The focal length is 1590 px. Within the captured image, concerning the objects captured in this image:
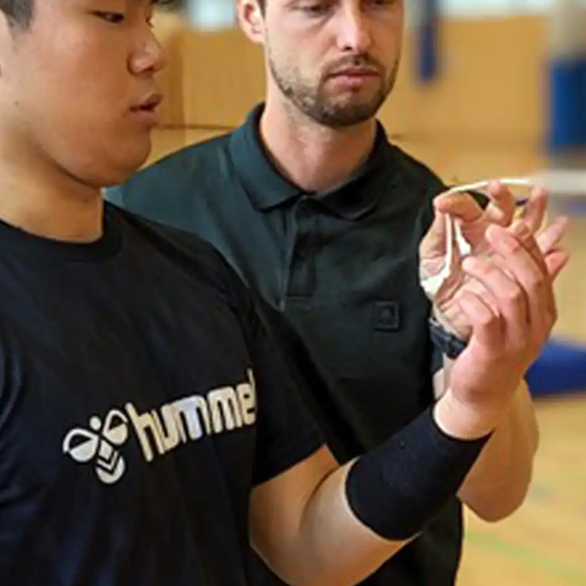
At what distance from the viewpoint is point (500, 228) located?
1495 millimetres

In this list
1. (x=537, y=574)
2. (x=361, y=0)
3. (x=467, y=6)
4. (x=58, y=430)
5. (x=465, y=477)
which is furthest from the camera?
(x=467, y=6)

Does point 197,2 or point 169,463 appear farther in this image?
point 197,2

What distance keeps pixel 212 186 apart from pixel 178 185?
2.0 inches

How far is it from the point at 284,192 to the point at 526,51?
21.0 meters

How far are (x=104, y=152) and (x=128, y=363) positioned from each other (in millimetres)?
185

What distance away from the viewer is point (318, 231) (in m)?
2.10

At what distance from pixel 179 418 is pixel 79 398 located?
136 mm

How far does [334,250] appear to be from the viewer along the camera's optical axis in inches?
82.5

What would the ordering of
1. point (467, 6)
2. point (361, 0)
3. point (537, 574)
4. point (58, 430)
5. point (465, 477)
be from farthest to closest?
point (467, 6)
point (537, 574)
point (361, 0)
point (465, 477)
point (58, 430)

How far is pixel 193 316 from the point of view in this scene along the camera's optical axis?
1.50m

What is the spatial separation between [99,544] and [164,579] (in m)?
0.09

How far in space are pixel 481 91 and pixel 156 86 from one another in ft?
72.5

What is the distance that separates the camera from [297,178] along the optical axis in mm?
2128

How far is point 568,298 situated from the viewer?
1008 centimetres

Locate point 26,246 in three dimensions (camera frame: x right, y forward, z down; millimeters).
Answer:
(-232, 1374, -40)

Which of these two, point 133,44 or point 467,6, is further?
point 467,6

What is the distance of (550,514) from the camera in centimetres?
566

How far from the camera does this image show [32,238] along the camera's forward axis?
1.38m

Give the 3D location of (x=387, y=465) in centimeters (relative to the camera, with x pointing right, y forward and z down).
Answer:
(9, 159, 17)

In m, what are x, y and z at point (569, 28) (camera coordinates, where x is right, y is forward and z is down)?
(3.80, 22.20, -3.64)

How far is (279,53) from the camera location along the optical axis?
2054mm

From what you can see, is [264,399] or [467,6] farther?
[467,6]
